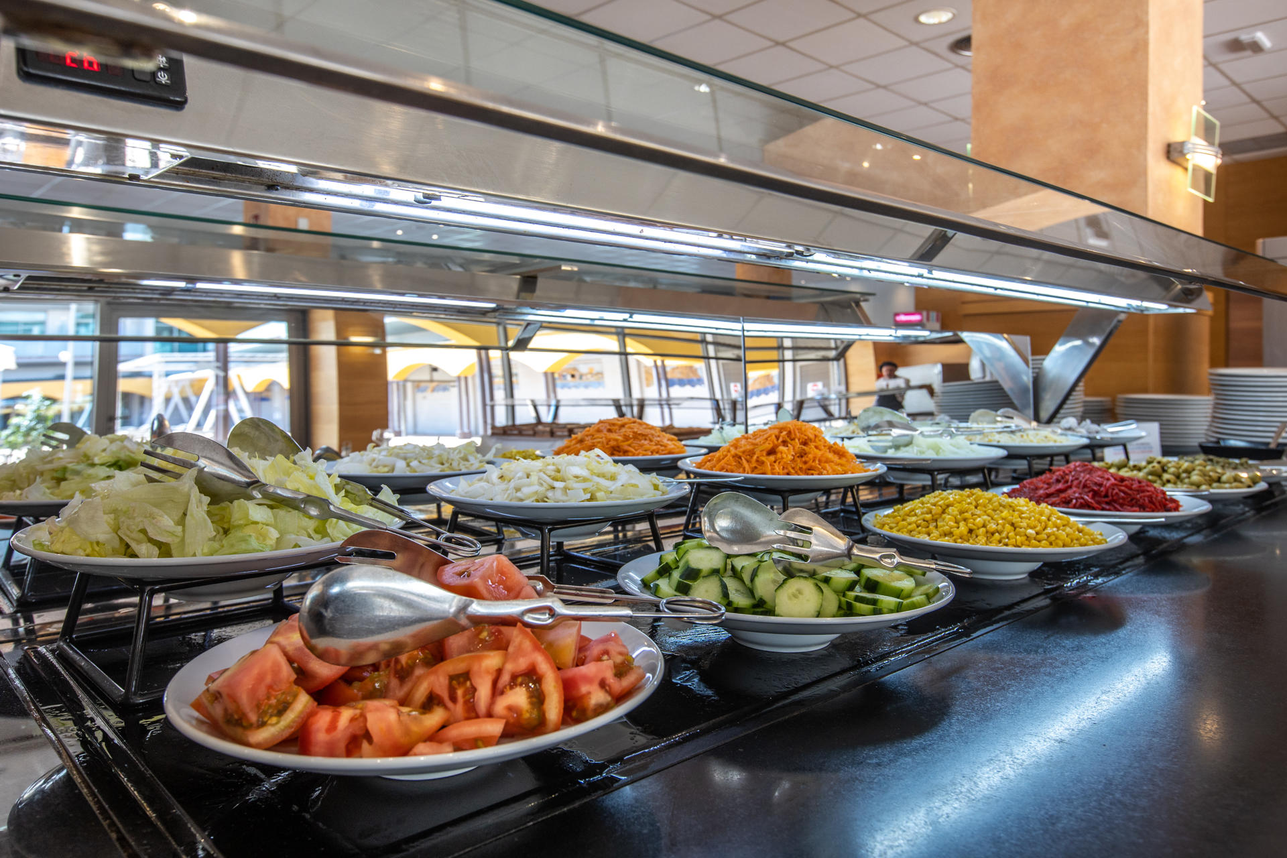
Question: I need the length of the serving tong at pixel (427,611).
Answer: Approx. 9.7 inches.

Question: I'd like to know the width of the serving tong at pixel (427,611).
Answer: Approx. 1.9 inches.

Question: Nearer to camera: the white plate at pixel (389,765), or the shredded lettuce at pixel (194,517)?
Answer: The white plate.

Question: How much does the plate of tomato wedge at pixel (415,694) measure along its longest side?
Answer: Approx. 11.9 inches.

